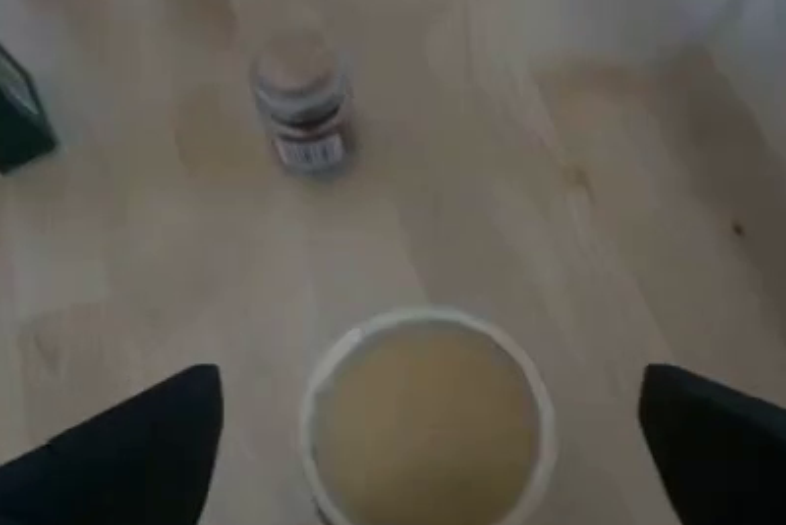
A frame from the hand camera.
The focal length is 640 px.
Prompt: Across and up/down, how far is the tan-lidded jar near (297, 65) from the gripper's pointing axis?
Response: Left 4.0 cm; up 4.6 cm

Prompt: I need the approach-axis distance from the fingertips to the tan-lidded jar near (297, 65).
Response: 16.6 cm

